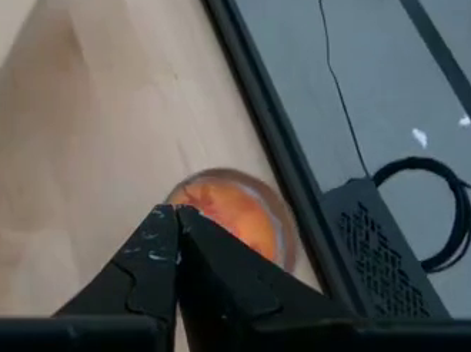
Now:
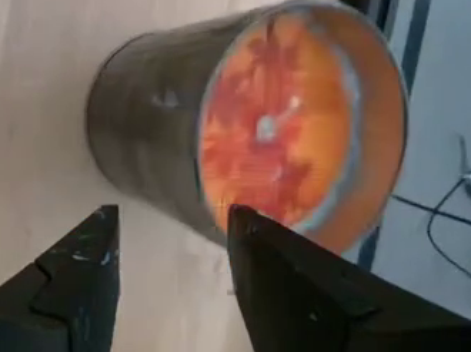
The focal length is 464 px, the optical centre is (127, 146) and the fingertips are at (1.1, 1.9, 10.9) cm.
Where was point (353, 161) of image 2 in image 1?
[281, 232]
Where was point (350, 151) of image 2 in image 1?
[276, 225]
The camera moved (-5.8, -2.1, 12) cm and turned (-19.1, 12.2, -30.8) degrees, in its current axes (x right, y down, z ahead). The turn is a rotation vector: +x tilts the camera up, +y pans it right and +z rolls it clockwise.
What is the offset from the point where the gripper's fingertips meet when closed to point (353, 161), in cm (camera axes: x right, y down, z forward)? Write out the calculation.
In image 1: (281, 232)
Lens distortion: small
Corrected for the turn = (281, 232) rotated by (19.1, -12.2, 30.8) degrees = (157, 120)
Shift in x = 157 − 353 = -196 px
Pixels from centre = 157 − 127 = 30 px
Depth = (focal length × move right − pixels from centre × move ahead) ÷ shift = (464 × (-5.8) − 30 × 12) ÷ (-196) = (-2691.2 − 360) ÷ (-196) = -3051.2 ÷ (-196) = 15.6 cm
Right of the camera = (x − centre x) × depth ÷ focal length = (353 − 127) × 15.6 ÷ 464 = 7.6 cm
Down from the camera = (y − centre y) × depth ÷ focal length = (161 − 146) × 15.6 ÷ 464 = 0.5 cm
From the fingertips = (right, down, depth) − fingertips = (7.6, 0.5, 15.6) − (1.1, 1.9, 10.9) = (6.5, -1.4, 4.7) cm
Is that point where the fingertips would close? no
